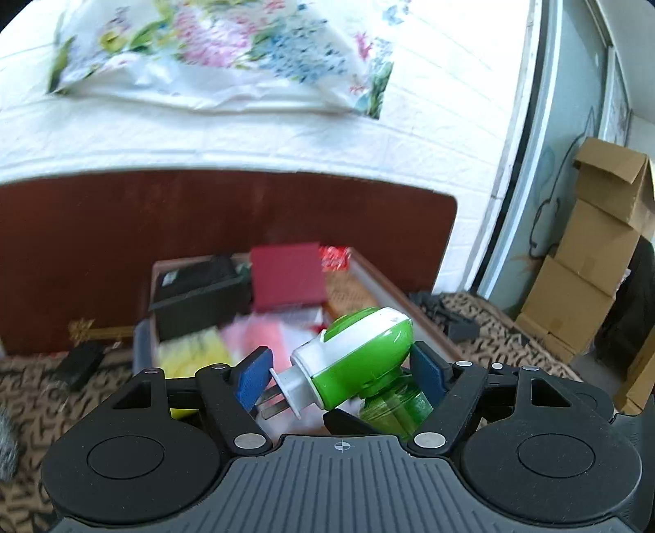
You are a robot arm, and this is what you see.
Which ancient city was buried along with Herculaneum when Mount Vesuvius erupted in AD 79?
Pompeii
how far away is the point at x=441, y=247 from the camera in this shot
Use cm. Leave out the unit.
62.5
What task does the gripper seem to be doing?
Picking up or placing a green and white object
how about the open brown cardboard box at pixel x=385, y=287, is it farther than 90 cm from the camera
no
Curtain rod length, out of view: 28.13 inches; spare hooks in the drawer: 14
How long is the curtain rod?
28.13 inches
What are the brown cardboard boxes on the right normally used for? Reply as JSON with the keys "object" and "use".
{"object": "cardboard box", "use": "storing or shipping things"}
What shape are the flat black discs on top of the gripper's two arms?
Round
